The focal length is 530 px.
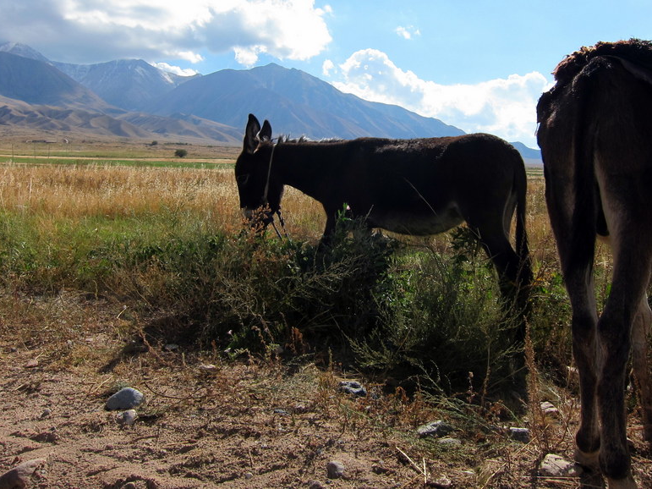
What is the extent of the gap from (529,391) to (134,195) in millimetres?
12018

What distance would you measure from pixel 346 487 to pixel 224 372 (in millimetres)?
1660

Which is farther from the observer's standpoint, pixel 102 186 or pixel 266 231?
pixel 102 186

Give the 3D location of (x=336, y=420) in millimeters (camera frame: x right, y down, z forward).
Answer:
(65, 1082, 3280)

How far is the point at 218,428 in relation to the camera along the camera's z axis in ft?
10.5

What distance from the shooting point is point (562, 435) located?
2959mm

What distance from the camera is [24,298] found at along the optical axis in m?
5.81

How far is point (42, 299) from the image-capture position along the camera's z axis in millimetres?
5827

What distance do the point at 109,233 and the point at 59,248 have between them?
1.66 meters

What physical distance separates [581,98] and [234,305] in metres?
3.28

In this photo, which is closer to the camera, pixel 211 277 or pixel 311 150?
pixel 211 277

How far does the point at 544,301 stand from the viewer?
4.84 m

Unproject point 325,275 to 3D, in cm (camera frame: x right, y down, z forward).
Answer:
(0, 27, 471)

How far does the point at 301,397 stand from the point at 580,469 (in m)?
1.74

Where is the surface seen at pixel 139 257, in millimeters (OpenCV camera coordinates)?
(-2236, 158, 6573)

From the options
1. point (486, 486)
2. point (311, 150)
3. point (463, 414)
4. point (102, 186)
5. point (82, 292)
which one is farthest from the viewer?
point (102, 186)

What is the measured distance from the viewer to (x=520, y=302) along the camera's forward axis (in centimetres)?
471

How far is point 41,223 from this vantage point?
8.86 metres

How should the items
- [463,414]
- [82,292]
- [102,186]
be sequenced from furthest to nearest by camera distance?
[102,186] → [82,292] → [463,414]

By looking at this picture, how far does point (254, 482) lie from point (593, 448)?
5.66ft

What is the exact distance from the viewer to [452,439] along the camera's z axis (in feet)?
9.95

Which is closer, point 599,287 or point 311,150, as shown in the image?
point 599,287

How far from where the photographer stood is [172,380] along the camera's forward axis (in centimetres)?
393
